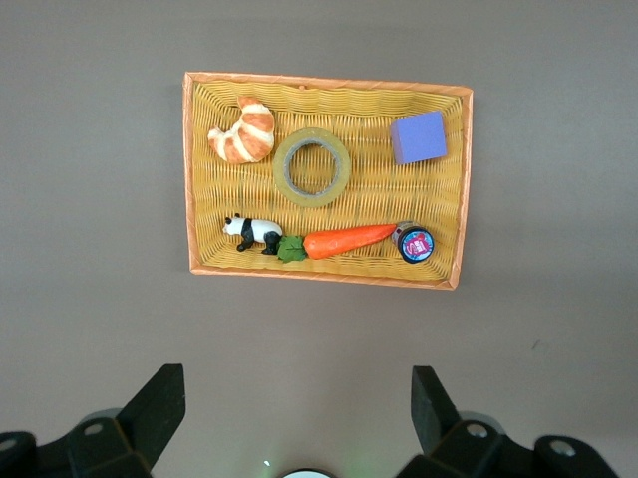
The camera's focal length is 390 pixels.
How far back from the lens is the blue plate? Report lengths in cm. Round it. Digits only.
no blue plate in view

The spot at pixel x=310, y=307 and the spot at pixel x=49, y=284: distance? Report lengths in cm. Round it. Digits only.
44

Locate the croissant and estimate the distance from the camera (cm).
x=242, y=131, 55 cm

How long would a straight line from the spot at pixel x=466, y=73 to the spot at pixel x=213, y=276 be? Report lengths in cm. Round it. Digits only.
50

